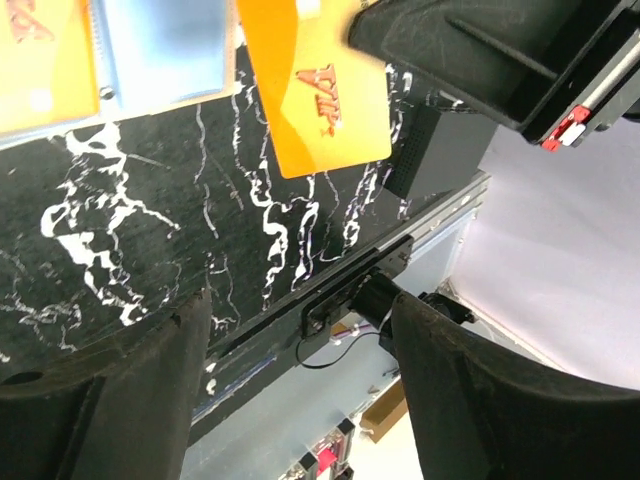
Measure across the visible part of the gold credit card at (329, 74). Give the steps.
Actual size ≈ 5.3 cm
Endpoints: (259, 91), (383, 63)
Size in pixels = sqrt((383 - 259)^2 + (91 - 63)^2) = 127 px
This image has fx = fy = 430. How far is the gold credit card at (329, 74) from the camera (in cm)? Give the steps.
Depth = focal length * actual size / size in pixels = 430 * 5.3 / 127 = 17.9 cm
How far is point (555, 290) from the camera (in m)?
0.69
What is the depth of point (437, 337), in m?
0.10
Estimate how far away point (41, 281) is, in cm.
25.8
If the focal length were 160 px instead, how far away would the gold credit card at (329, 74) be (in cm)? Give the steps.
Depth = focal length * actual size / size in pixels = 160 * 5.3 / 127 = 6.7 cm
